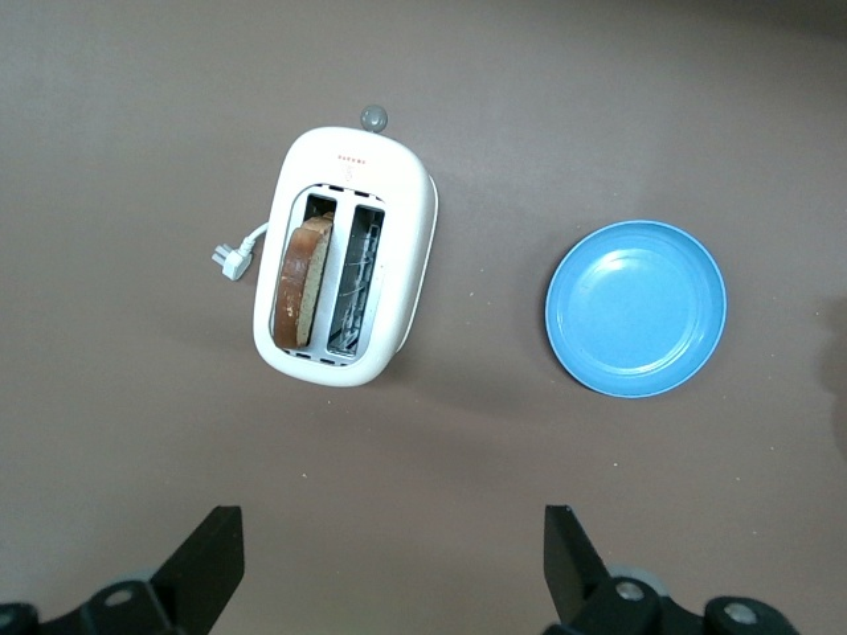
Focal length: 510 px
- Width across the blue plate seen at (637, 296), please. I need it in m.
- 0.20 meters.
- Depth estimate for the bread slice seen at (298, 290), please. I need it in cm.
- 38 centimeters.
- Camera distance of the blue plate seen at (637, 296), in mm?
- 576 millimeters.
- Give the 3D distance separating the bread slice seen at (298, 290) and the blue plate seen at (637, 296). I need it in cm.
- 39 centimeters.
